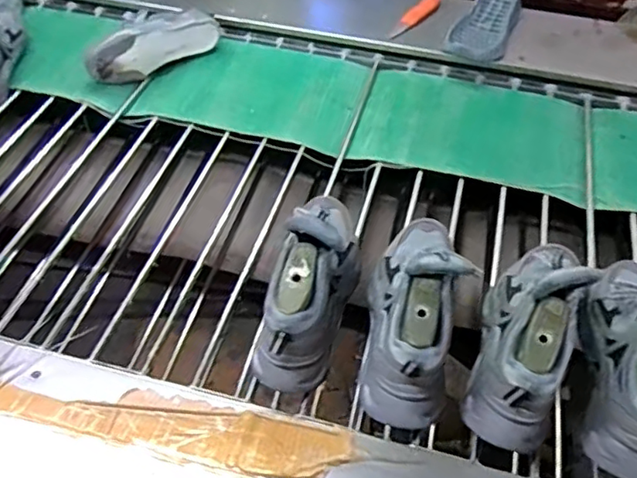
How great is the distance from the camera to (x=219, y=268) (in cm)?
125.7

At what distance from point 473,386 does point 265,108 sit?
0.65 m

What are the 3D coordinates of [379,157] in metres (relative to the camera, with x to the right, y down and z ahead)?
(0.106, -0.141, 1.031)

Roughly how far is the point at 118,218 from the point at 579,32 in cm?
106.4

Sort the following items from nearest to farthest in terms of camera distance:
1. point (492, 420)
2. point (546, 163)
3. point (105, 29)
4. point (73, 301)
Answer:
point (492, 420) → point (546, 163) → point (105, 29) → point (73, 301)

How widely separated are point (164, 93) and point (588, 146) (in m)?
0.79

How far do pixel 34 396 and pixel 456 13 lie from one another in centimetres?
105.6

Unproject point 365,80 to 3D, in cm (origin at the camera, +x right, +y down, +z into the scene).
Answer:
(9.3, -31.4, 118.1)

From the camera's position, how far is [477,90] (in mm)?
1147

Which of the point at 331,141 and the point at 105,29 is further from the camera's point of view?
the point at 105,29

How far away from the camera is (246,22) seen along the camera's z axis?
4.152 ft

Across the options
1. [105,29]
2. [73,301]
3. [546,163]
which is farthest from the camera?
[73,301]

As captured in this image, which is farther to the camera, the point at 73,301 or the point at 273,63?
the point at 73,301

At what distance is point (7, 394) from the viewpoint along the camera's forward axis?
2.346 ft

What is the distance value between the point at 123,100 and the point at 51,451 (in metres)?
0.69

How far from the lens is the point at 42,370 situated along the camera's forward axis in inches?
29.07

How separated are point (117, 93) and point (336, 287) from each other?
0.63 m

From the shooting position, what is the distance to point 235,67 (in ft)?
3.90

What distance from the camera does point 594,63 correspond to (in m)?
1.22

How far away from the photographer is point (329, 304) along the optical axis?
743mm

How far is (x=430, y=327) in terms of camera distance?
658mm

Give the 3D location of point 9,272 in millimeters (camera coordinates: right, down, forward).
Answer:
(-704, 77, 1360)
